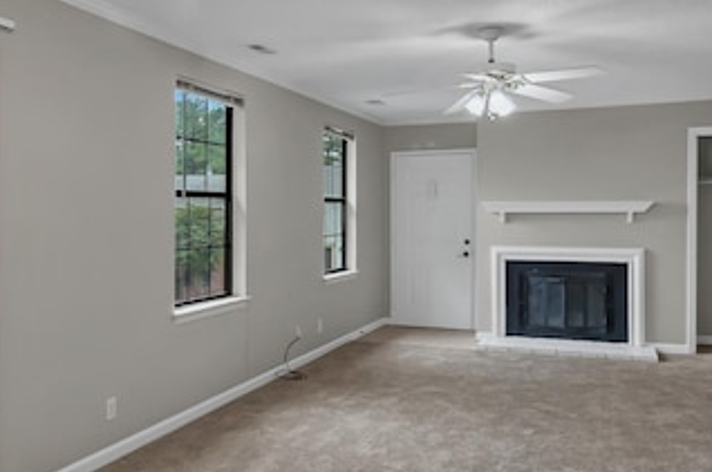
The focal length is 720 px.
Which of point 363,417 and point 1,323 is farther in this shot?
point 363,417

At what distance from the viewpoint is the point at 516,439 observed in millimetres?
4344

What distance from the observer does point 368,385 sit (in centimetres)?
555

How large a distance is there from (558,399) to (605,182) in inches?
106

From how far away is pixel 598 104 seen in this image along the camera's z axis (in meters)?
7.01

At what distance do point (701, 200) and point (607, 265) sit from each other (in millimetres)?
1164

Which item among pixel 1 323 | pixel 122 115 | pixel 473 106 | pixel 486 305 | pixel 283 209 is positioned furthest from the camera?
pixel 486 305

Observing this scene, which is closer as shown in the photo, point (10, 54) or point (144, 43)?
point (10, 54)

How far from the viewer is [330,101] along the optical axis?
6692 mm

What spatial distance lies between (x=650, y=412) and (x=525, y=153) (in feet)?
10.3

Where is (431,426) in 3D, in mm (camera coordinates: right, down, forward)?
(463, 1196, 4575)

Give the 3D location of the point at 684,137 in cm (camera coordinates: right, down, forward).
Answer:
(303, -92, 687)

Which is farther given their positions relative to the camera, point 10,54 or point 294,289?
point 294,289

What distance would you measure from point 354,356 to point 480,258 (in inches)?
73.1

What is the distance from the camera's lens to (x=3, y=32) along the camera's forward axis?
3.06 m

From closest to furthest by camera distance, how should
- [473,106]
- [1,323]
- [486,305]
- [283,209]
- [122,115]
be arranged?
[1,323]
[122,115]
[473,106]
[283,209]
[486,305]

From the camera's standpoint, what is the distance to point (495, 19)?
4024mm

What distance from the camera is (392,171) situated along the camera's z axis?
27.5 feet

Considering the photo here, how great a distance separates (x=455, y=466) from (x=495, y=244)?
390 cm

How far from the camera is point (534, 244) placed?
7360 mm

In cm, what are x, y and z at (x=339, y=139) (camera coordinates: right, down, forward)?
(-18, -99, 734)

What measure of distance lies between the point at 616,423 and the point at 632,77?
2.72 metres

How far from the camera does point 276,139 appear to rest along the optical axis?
223 inches
